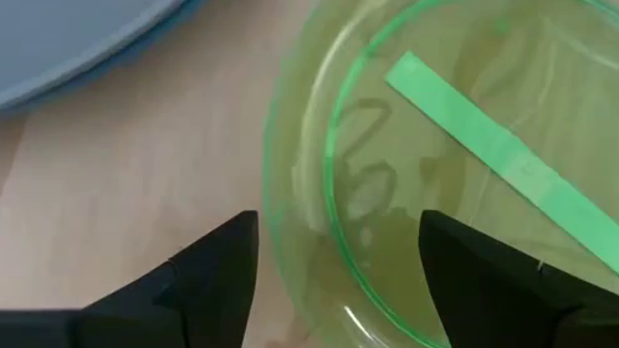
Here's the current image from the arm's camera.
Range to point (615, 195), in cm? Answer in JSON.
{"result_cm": 12.5}

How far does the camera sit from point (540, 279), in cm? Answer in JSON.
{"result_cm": 6.9}

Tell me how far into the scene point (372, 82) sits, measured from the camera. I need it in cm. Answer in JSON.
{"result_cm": 12.3}

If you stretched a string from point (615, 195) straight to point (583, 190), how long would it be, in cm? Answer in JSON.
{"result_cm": 1.0}

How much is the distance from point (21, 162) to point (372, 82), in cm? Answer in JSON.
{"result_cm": 10.6}

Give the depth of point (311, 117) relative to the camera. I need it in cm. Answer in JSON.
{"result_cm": 12.1}

